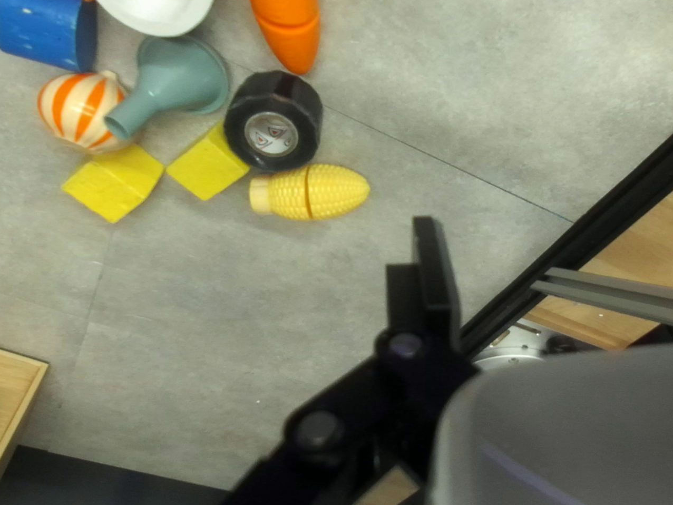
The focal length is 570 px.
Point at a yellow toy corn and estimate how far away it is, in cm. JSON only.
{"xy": [310, 193], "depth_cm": 36.2}
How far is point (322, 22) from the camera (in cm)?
31.8
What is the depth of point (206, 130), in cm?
35.2
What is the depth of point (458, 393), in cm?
8.1
